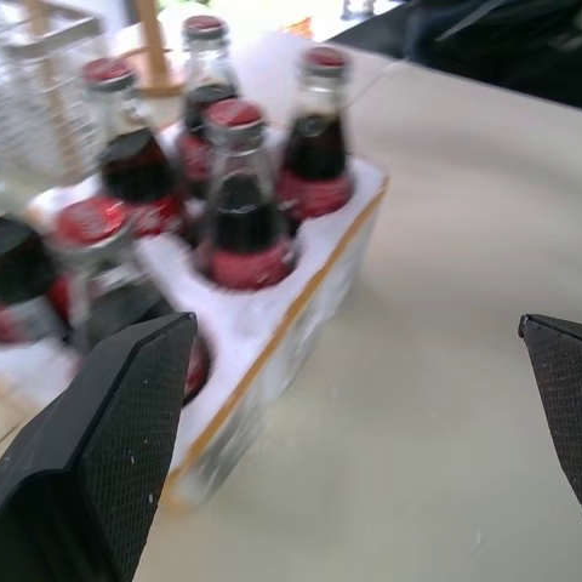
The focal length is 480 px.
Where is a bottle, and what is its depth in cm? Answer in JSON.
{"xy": [249, 247], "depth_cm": 25.6}
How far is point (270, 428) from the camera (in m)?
0.312
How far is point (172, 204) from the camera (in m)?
0.295
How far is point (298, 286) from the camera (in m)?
0.263
